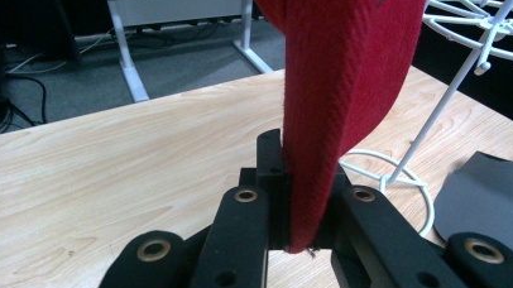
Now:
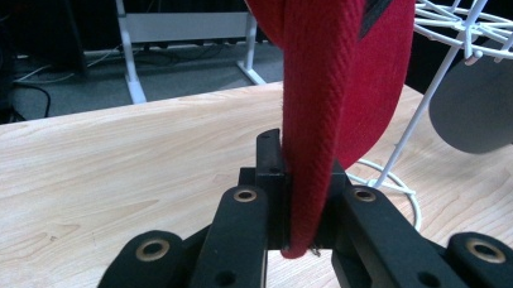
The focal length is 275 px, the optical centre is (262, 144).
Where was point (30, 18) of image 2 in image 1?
[15, 4]
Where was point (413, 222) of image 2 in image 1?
[425, 218]
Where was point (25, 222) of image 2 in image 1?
[42, 238]
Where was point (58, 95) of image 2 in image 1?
[53, 85]
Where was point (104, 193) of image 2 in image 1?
[116, 203]
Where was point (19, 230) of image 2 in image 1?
[37, 246]
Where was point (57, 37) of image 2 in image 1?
[45, 24]
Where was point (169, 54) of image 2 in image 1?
[163, 36]
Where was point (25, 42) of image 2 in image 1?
[13, 30]
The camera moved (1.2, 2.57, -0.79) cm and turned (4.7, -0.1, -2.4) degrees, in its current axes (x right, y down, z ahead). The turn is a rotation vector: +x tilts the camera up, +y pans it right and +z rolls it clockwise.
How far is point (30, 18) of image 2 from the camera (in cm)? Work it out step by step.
Same point in image 1: (15, 4)
Lens distortion: small
Corrected for the turn = (15, 4) rotated by (-4.7, 0.1, 2.4) degrees = (31, 22)
Disparity in y = 22 - 18 = 4 px, too small to triangulate
Depth by eye: about 131.9 cm
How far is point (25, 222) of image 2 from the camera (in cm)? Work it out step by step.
Same point in image 1: (42, 238)
Lens distortion: small
Corrected for the turn = (42, 238) rotated by (-4.7, 0.1, 2.4) degrees = (32, 254)
Disparity in y = 254 - 222 = 32 px
Pixels from centre = 254 - 144 = 110 px
Depth = (focal length * move down - pixels from centre * move ahead) / disparity = (275 * 2.57 - 110 * (-0.79)) / 32 = (706.75 - (-86.9)) / 32 = 793.65 / 32 = 24.8 cm
